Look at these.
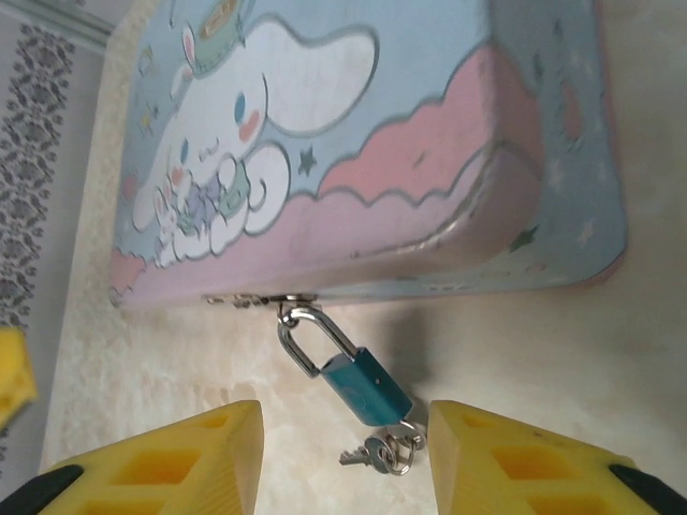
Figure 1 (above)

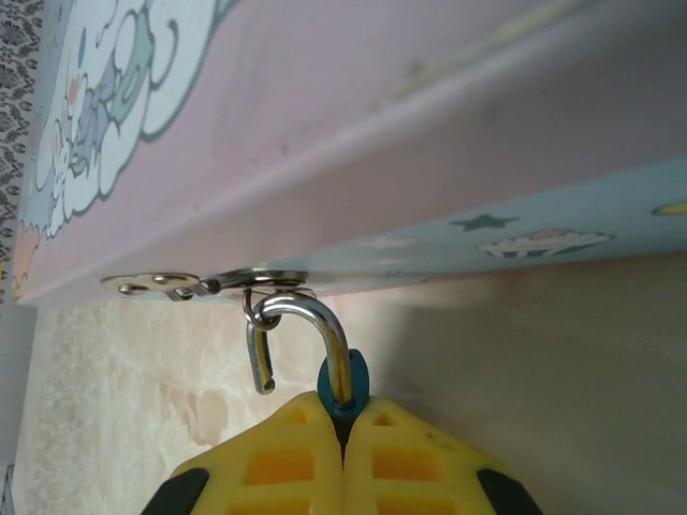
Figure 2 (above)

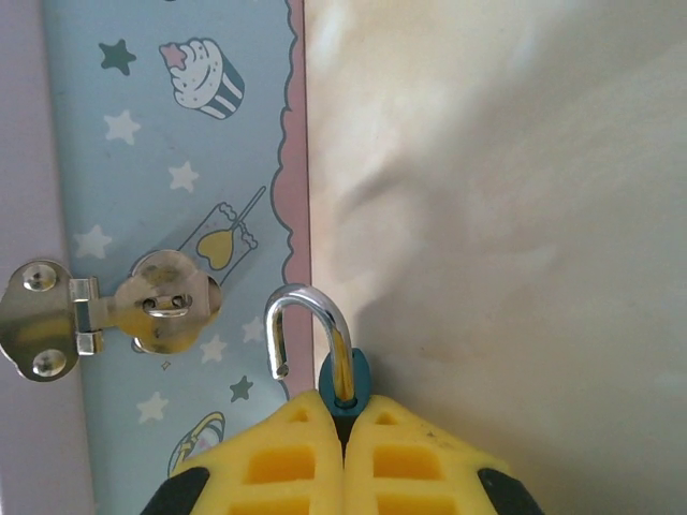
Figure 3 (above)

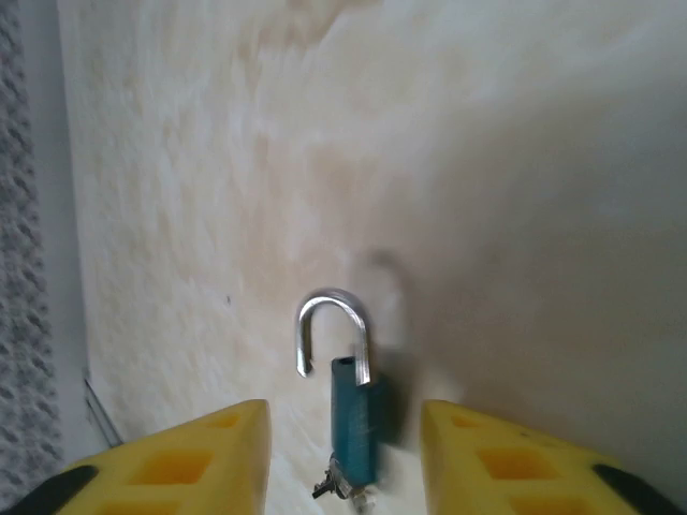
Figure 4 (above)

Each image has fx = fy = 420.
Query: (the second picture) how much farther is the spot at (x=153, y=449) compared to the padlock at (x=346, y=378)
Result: 0.139 m.
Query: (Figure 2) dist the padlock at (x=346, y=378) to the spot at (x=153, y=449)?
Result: 0.189 m.
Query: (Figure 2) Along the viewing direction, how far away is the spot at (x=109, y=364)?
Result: 0.301 m.
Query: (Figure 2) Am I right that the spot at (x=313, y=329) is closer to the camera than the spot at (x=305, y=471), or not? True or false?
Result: False.
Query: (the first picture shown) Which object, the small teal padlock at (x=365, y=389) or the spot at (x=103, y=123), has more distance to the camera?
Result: The spot at (x=103, y=123).
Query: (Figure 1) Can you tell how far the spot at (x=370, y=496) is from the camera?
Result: 0.154 m.
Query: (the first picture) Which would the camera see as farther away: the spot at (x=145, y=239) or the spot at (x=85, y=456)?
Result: The spot at (x=145, y=239).
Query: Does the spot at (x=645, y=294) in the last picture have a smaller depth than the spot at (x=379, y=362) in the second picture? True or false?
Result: True.
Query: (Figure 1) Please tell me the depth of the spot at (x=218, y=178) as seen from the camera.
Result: 0.110 m.
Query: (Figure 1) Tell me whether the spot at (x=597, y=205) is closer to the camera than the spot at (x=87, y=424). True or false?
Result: True.
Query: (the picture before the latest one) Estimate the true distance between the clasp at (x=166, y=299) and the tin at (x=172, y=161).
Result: 0.030 m.
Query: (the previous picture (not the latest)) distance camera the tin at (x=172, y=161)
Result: 0.091 m.
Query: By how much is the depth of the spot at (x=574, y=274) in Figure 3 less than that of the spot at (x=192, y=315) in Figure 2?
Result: 0.139 m.
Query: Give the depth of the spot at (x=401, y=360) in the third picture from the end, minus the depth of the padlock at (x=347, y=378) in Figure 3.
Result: 0.026 m.
